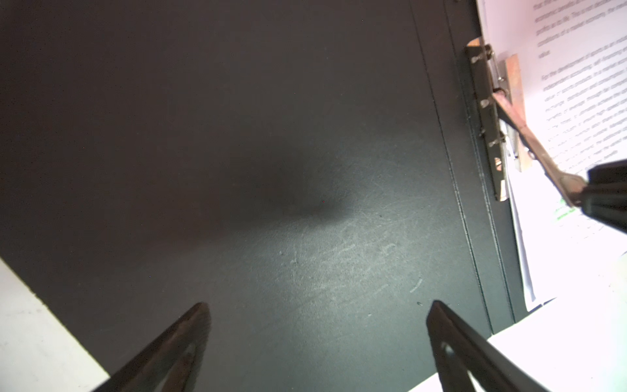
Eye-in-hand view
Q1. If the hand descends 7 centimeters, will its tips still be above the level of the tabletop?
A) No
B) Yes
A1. A) No

